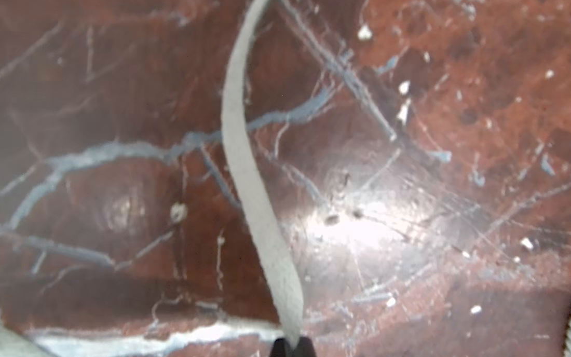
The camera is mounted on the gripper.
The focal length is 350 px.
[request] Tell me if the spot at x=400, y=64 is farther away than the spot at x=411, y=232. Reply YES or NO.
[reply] NO.
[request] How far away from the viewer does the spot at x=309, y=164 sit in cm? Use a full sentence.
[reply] The spot at x=309, y=164 appears at a camera distance of 8.6 centimeters.
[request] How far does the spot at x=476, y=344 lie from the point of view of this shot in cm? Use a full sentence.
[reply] Looking through the camera, the spot at x=476, y=344 is about 12.2 centimeters away.
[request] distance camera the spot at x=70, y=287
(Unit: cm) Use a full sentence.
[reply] The camera depth at the spot at x=70, y=287 is 9.2 centimeters.
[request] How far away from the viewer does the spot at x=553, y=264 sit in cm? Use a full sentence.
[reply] Relative to the camera, the spot at x=553, y=264 sits at a depth of 11.1 centimeters.
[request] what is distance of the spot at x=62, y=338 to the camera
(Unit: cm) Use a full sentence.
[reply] The distance between the lens and the spot at x=62, y=338 is 9.8 centimeters.
